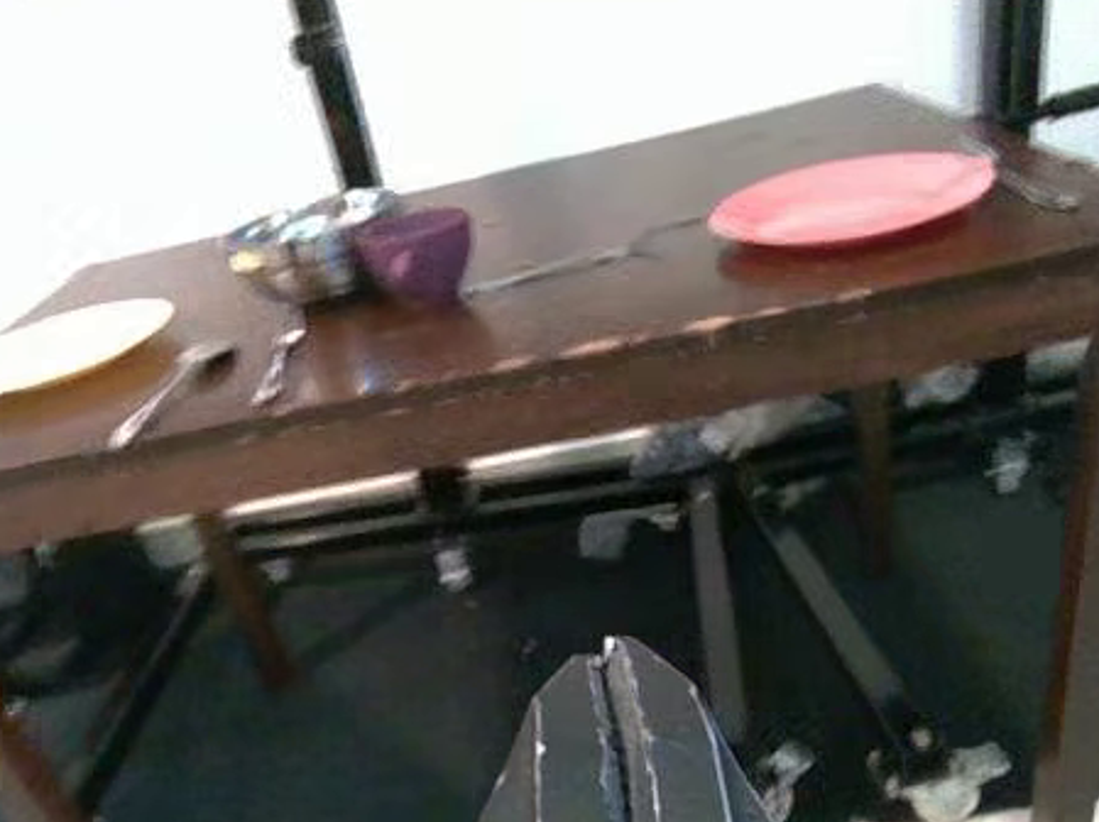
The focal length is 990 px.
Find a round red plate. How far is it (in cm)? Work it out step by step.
Location: (853, 199)
Edge pixels: (707, 223), (996, 182)
Span in pixels = sqrt((996 - 707)^2 + (223 - 182)^2) = 292 px
Actual span ≈ 20.5 cm
Depth = focal length * actual span / span in pixels = 990 * 20.5 / 292 = 69.5 cm
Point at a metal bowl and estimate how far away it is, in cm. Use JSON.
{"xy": [297, 245], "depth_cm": 82.2}
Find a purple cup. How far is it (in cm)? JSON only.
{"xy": [417, 255], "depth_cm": 74.6}
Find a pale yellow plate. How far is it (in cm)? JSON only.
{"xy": [40, 346], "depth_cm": 87.8}
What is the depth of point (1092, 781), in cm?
84.3
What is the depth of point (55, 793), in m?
0.857
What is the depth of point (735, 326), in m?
0.616
